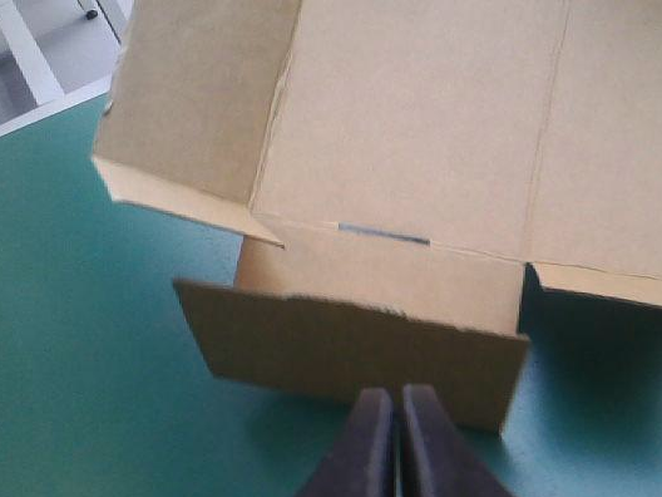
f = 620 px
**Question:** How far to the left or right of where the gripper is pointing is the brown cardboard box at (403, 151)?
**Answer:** 1.0 cm right.

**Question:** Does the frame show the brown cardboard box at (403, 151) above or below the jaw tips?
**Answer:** Above.

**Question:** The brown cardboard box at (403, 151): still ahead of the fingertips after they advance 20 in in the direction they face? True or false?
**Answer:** False.

